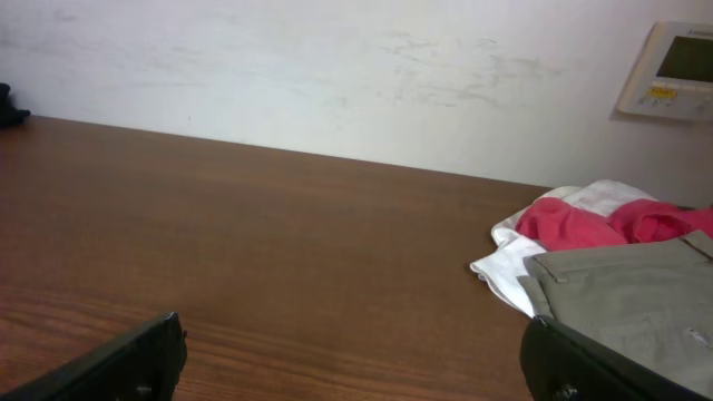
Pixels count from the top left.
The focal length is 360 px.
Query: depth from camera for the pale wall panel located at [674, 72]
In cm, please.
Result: 53.4 cm
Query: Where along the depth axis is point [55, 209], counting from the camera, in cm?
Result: 41.9 cm
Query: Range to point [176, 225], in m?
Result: 0.417 m
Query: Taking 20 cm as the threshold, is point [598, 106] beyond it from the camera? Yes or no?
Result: Yes
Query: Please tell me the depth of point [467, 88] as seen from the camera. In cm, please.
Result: 57.5 cm
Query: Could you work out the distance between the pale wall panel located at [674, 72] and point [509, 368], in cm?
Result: 53.7 cm
